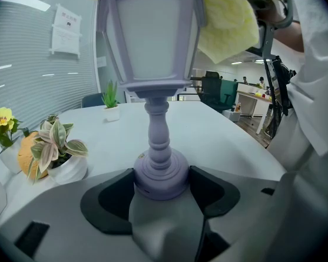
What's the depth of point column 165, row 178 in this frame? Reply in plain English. Around 9.7 centimeters.
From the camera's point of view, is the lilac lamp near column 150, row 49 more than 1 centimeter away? Yes
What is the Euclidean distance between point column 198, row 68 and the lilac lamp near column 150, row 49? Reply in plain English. Around 405.4 centimeters.
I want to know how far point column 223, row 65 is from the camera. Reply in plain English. 269.3 centimeters, roughly.
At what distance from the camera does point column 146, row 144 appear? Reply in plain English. Somewhere near 17.9 centimeters.
